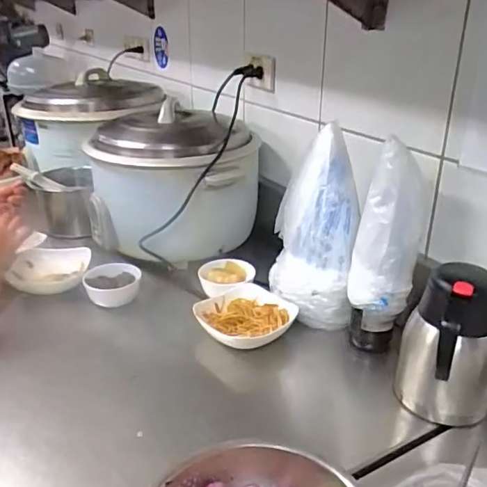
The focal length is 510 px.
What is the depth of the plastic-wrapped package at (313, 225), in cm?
87.8
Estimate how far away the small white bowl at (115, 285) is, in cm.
98.8
